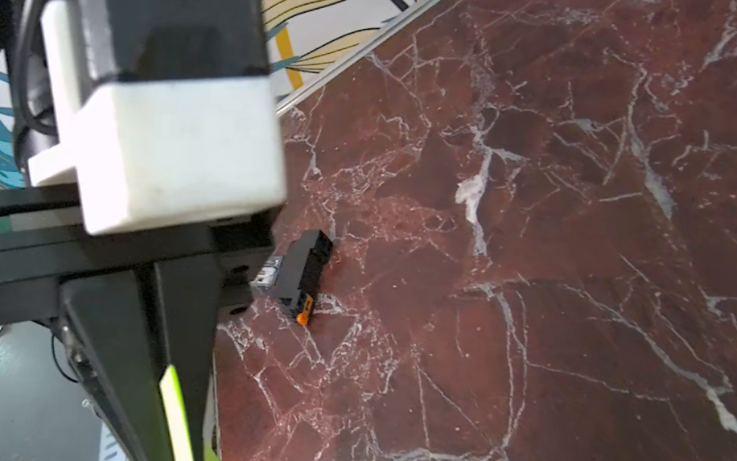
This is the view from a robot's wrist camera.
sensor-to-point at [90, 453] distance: 47 cm
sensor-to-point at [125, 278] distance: 14 cm
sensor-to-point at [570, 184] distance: 40 cm
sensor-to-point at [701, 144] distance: 38 cm
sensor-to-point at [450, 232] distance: 43 cm
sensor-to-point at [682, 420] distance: 30 cm
